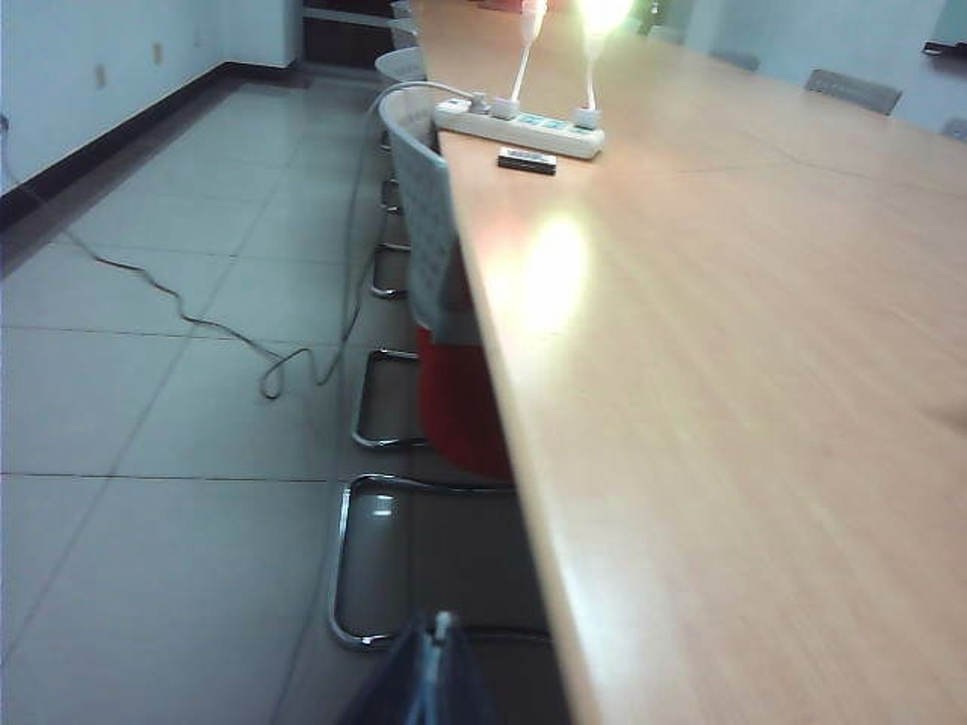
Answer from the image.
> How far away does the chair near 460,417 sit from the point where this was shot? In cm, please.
Roughly 84.5 cm.
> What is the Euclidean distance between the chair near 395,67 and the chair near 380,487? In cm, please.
approx 85.8 cm
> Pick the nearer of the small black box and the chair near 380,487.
The small black box is closest.
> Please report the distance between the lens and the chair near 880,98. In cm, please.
205.6 cm or so.
